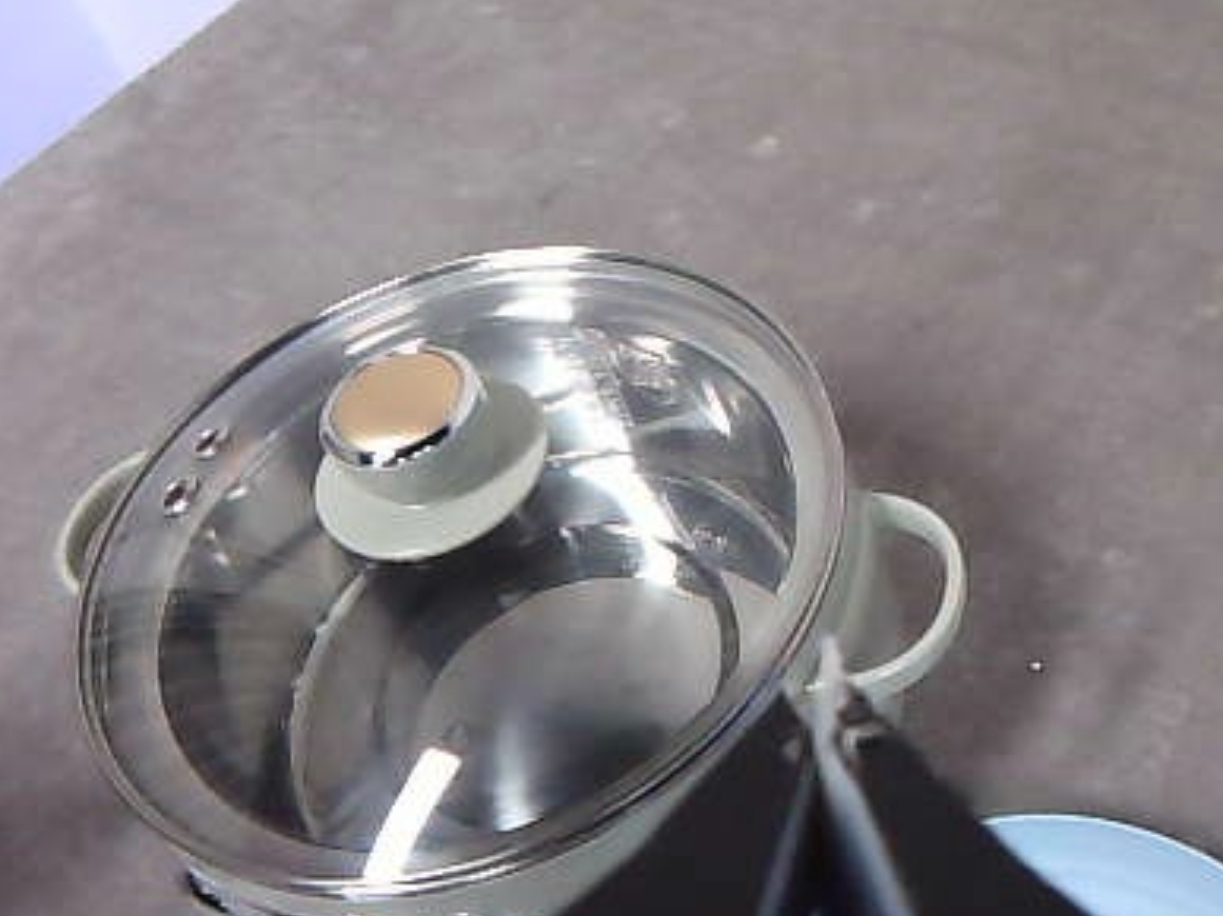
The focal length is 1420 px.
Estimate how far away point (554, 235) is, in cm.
73.2
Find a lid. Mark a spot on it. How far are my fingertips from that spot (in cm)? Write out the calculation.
Where the fingertips would meet: pixel (820, 721), depth ≈ 13.4 cm
Lid: pixel (323, 702), depth ≈ 50.9 cm
Forward = object depth − fingertip depth = 50.9 − 13.4 = 37.5 cm
Right of the fingertips ≈ -17.7 cm
Down from the fingertips ≈ 6.5 cm
Total distance = √(forward² + right² + down²) = √(37.5² + (-17.7)² + 6.5²) = 42.0 cm
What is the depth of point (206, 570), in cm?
47.4
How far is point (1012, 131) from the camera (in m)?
0.724
